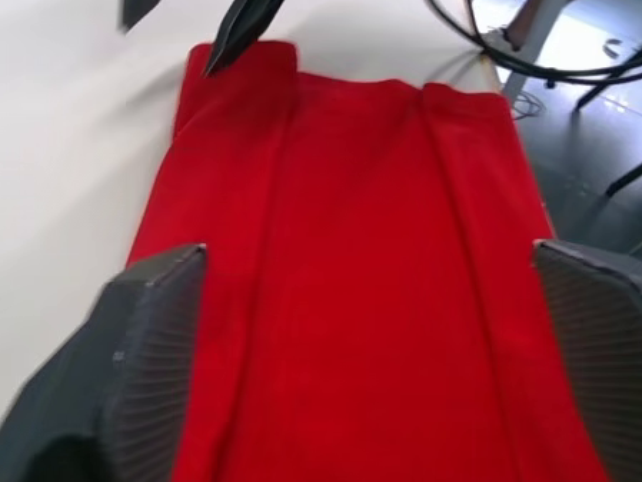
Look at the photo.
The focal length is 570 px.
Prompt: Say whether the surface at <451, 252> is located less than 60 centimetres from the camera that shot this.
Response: Yes.

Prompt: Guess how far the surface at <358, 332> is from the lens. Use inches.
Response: The surface at <358, 332> sits about 9.8 inches away.

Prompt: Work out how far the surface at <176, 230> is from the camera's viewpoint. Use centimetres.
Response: Looks like 26.9 centimetres.

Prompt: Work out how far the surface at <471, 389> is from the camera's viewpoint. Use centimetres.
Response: It's roughly 23.7 centimetres from the lens.

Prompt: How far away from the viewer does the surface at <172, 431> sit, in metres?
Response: 0.076 metres, roughly.

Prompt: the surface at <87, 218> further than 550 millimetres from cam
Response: No.

